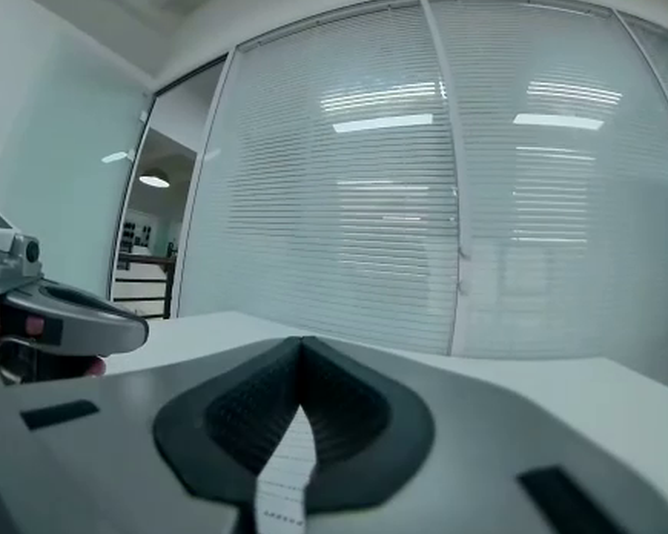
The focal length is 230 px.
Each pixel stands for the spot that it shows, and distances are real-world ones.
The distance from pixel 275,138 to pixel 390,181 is 508 mm.
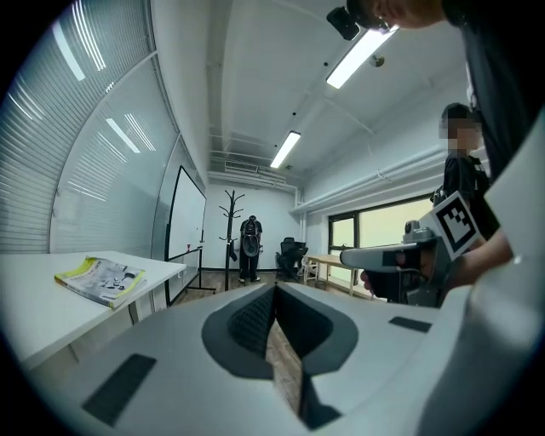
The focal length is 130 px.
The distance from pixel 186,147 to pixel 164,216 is 1087 mm.
